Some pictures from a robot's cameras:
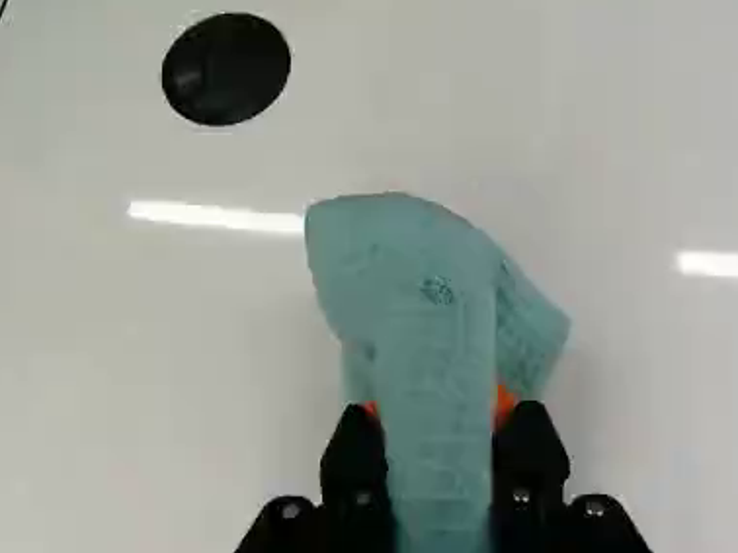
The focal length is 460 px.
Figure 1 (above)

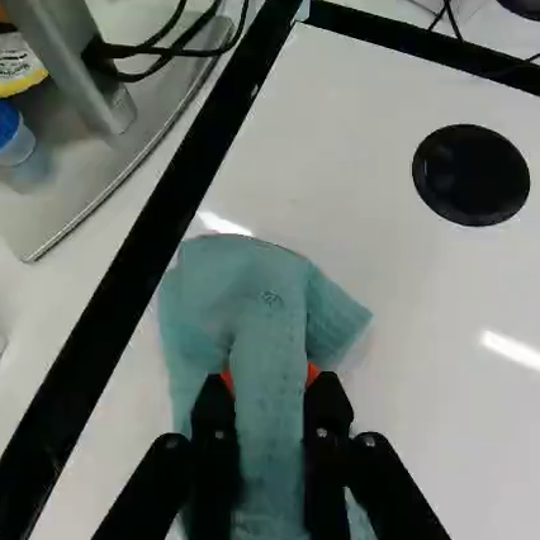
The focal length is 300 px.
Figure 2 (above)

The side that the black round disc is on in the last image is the right.
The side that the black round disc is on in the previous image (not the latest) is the left.
